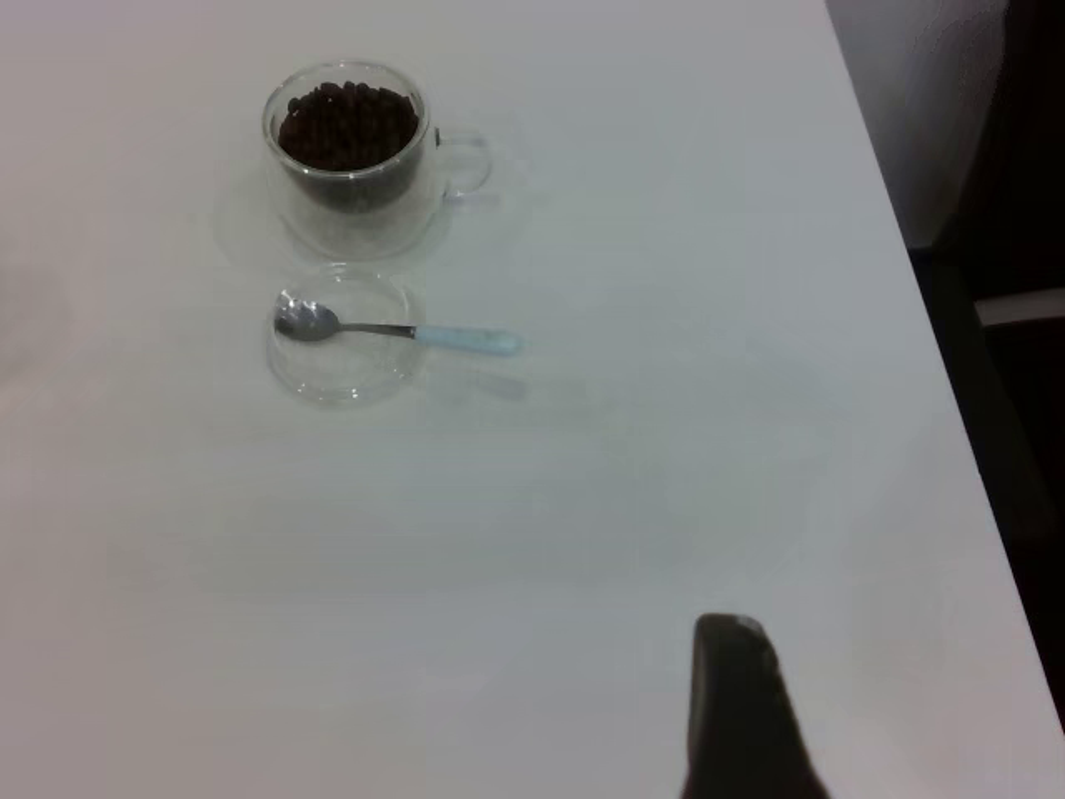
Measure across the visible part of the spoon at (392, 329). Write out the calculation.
True size: about 13.6 cm
Opposite edges: (274, 318), (519, 341)
Size in the image = sqrt((519 - 274)^2 + (341 - 318)^2) = 246 px
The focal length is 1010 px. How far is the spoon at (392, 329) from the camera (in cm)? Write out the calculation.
Distance = focal length * true size / size in the image = 1010 * 13.6 / 246 = 55.8 cm
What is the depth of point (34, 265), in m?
0.579
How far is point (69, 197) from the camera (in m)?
0.605
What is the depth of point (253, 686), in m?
0.462
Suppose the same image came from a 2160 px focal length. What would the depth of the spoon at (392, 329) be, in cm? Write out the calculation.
Distance = focal length * true size / size in the image = 2160 * 13.6 / 246 = 119.4 cm
